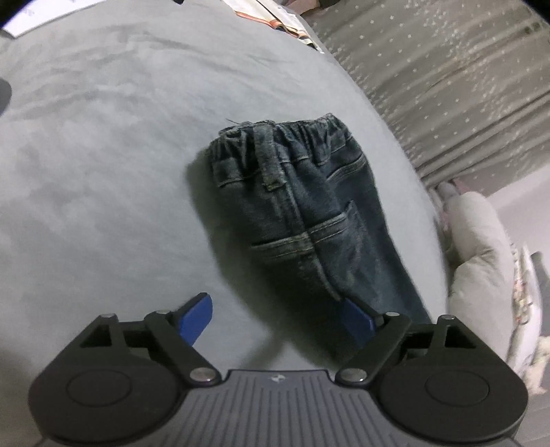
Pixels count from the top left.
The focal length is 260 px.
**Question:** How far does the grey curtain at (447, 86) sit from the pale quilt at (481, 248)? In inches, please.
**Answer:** 67.4 in

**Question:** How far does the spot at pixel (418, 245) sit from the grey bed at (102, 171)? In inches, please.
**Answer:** 26.2 in

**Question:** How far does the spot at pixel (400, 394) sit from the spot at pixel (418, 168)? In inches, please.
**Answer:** 96.0 in

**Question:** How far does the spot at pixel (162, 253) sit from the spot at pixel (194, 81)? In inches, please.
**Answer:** 7.9 in

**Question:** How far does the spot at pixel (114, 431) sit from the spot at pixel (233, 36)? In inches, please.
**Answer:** 21.3 in

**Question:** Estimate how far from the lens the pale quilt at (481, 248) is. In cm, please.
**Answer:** 68.7 cm

